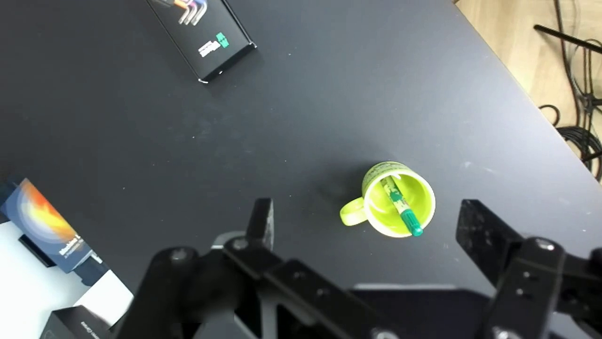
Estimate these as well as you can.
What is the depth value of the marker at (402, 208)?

443mm

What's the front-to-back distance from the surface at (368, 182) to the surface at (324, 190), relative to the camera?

82mm

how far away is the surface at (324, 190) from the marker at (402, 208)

136mm

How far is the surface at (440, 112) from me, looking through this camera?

499mm

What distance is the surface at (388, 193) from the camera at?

469mm

